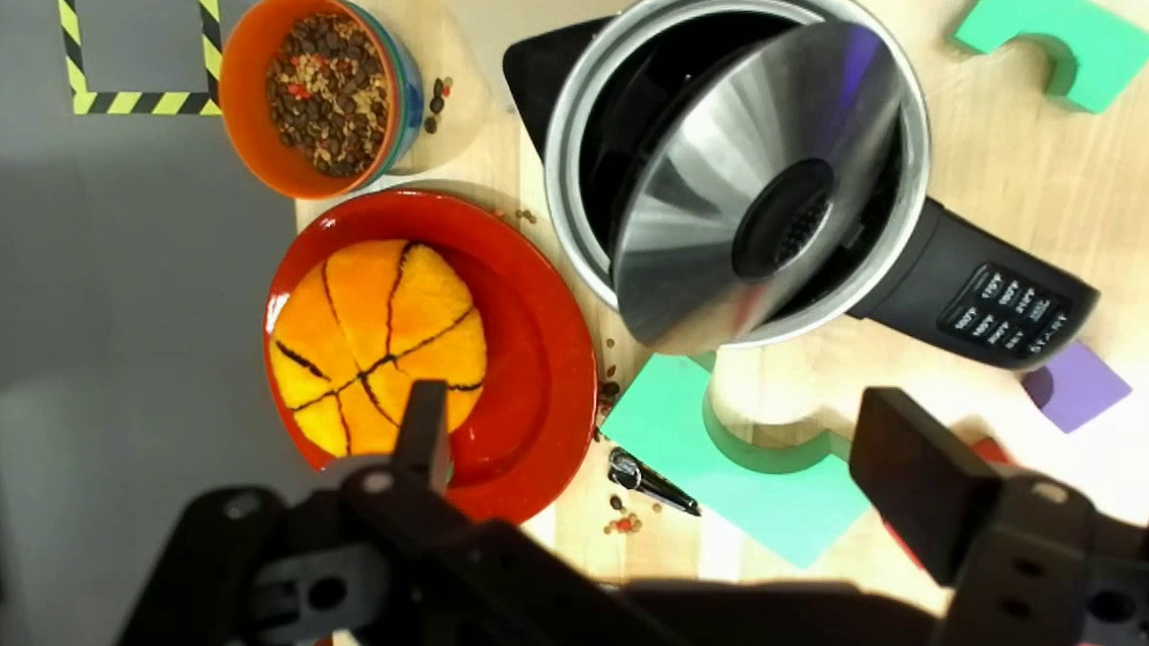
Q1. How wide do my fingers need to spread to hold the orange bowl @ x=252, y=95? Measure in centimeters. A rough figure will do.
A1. 12 cm

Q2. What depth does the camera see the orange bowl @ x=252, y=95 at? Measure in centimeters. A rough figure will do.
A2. 48 cm

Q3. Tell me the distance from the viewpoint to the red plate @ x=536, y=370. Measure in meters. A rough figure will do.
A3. 0.51 m

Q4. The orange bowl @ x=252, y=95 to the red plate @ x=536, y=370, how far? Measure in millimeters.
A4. 256 mm

